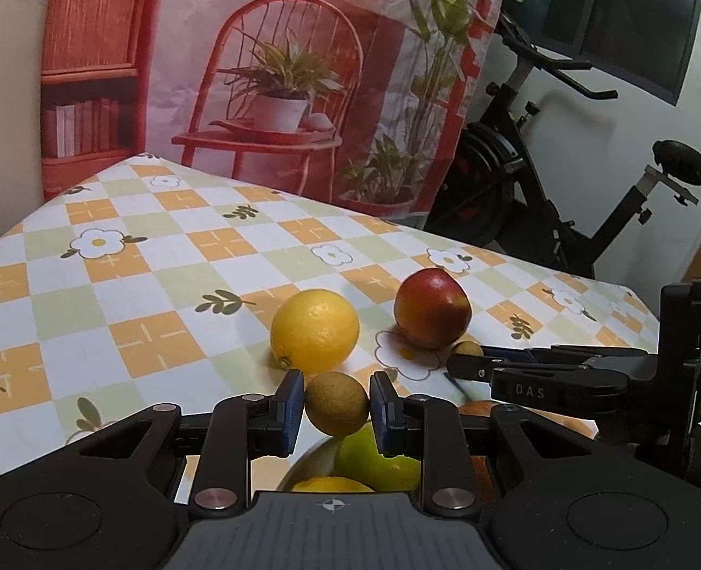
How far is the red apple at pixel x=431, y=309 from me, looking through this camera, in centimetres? 29.3 centimetres
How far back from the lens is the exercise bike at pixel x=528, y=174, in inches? 49.1 inches
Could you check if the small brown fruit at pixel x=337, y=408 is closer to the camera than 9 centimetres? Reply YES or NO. NO
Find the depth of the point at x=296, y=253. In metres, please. 0.404 metres
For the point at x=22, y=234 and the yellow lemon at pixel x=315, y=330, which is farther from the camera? the point at x=22, y=234
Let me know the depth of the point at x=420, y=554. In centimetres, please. 4.8 centimetres
